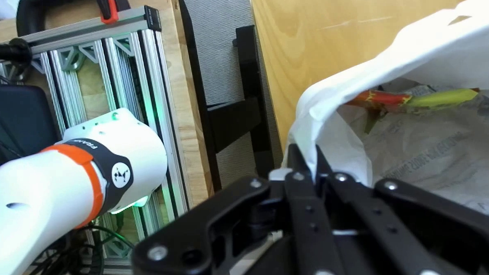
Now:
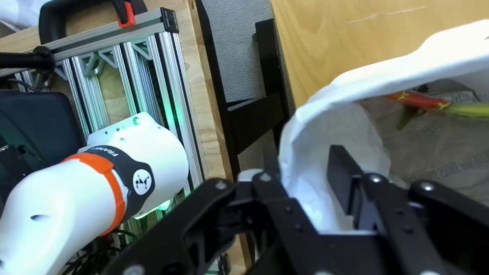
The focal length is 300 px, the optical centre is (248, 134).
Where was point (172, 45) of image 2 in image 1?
[154, 42]
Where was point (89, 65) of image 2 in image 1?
[68, 60]
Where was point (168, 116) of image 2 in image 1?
[148, 112]
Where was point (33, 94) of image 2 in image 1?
[7, 86]
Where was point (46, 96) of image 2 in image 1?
[21, 89]
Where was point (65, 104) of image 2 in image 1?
[41, 98]
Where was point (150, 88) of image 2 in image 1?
[131, 84]
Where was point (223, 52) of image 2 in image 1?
[203, 55]
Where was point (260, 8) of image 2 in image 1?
[241, 15]
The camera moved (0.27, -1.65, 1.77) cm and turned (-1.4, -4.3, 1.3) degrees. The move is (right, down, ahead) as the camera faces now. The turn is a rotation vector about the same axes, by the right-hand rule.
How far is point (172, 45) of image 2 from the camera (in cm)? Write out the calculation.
Same point in image 1: (154, 42)
Lens distortion: small
Without the rotation = (154, 42) rotated by (1.4, 4.3, -1.3) degrees = (175, 38)
Parallax in y = 38 - 45 = -7 px, too small to triangulate
Estimated depth ≈ 51.3 cm
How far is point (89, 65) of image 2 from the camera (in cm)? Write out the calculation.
Same point in image 1: (68, 60)
Lens distortion: small
Without the rotation = (68, 60) rotated by (1.4, 4.3, -1.3) degrees = (95, 59)
Parallax in x = 95 - 89 = 6 px, too small to triangulate
Estimated depth ≈ 56.9 cm
